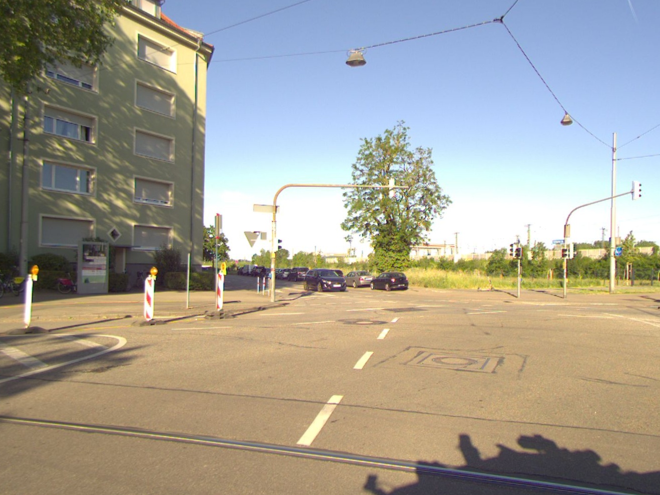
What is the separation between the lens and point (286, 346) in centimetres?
859

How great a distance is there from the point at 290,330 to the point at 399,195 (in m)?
38.8

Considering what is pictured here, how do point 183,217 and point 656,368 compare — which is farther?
point 183,217

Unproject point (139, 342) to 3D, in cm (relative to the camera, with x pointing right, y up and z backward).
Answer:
(-337, -163, -871)

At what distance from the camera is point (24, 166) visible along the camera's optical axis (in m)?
25.6

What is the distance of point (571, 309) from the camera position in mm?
15042

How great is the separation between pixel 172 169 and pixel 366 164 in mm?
21150

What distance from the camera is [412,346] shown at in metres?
8.65

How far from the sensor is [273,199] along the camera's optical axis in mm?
23013

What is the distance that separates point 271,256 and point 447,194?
3423cm

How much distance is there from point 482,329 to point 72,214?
83.1 ft

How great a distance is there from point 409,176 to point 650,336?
40195 millimetres

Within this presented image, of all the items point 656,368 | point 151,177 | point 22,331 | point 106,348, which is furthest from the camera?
point 151,177

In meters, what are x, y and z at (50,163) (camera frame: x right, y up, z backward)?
(-15.31, 4.40, -27.15)

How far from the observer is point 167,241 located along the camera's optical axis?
33401mm

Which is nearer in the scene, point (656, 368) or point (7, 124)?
point (656, 368)

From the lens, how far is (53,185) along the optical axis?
88.5 ft

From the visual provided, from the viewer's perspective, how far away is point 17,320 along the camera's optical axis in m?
12.0

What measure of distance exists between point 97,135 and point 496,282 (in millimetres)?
29072

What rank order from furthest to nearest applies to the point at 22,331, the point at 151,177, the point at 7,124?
the point at 151,177
the point at 7,124
the point at 22,331

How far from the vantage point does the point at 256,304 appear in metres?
17.6

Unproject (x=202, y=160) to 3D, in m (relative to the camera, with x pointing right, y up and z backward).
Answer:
(-9.24, 6.06, -35.75)

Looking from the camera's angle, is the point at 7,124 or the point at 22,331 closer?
the point at 22,331
